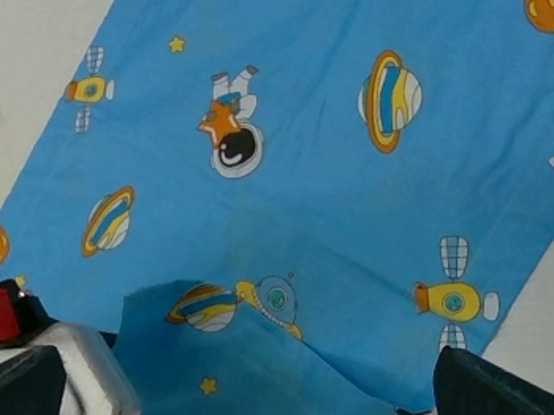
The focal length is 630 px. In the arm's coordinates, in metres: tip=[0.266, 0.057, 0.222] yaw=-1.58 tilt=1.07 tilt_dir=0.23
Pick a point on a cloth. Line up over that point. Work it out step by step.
Cloth: pixel (377, 81)
Spot straight below the gripper: (410, 365)
Offset right in the image ≈ -0.011 m
Offset up in the image ≈ 0.171 m
Image right, in the arm's axes = (cos(yaw), sin(yaw)) = (cos(-1.58), sin(-1.58)) = (-0.009, -1.000)
Image up, in the arm's axes = (-sin(yaw), cos(yaw)) = (1.000, -0.009)
Move = offset right · image right + offset up · image up = -0.011 · (-0.009, -1.000) + 0.171 · (1.000, -0.009) = (0.171, 0.009) m
Goal = tip + move = (0.266, 0.057) + (0.171, 0.009) = (0.437, 0.066) m
Distance to move = √(0.171² + 0.009²) = 0.171 m
Lined up to begin with (within 0.02 m)? 0.171 ≥ 0.02, so no
